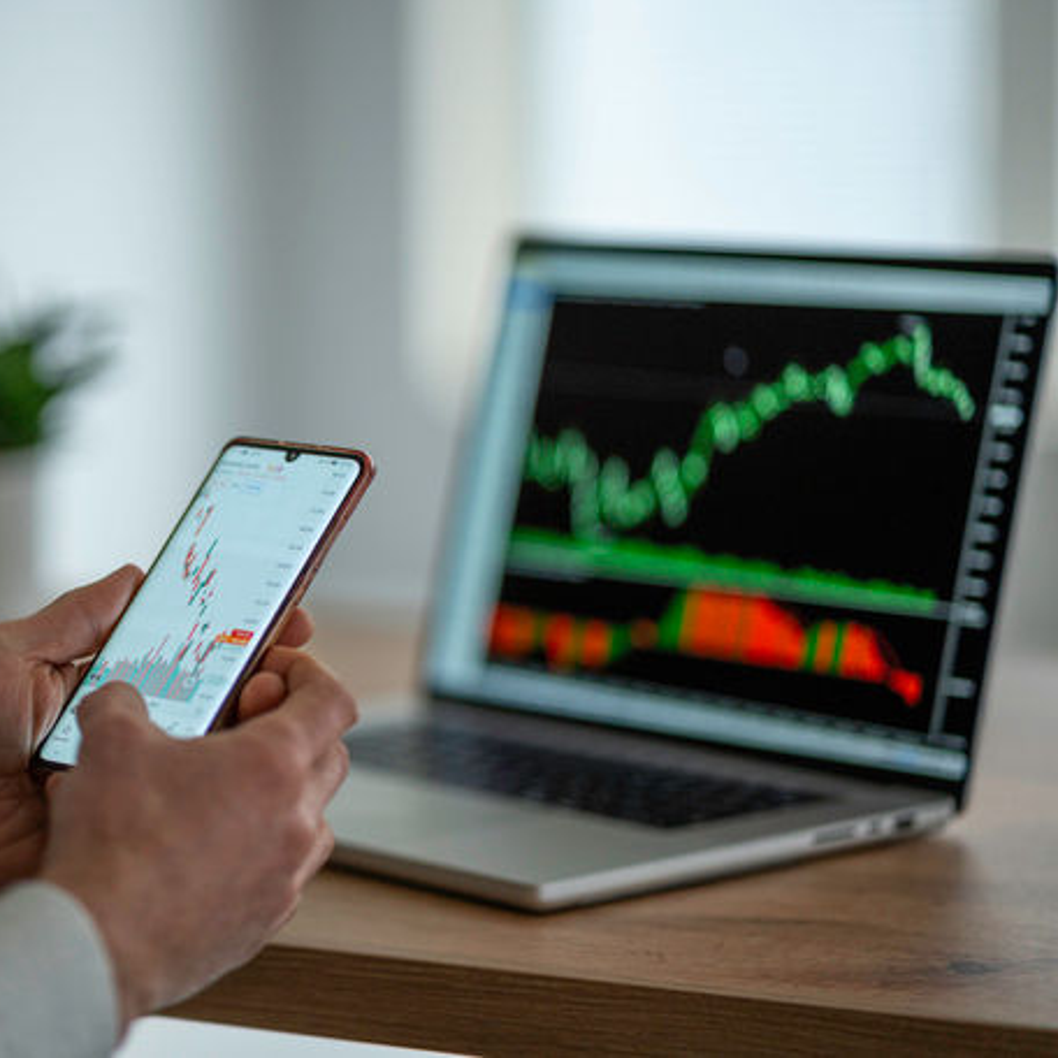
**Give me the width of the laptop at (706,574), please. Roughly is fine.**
0.4 m

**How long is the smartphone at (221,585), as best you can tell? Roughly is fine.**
0.2 m

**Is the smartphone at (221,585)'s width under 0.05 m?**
No

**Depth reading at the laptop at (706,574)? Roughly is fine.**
1.4 m

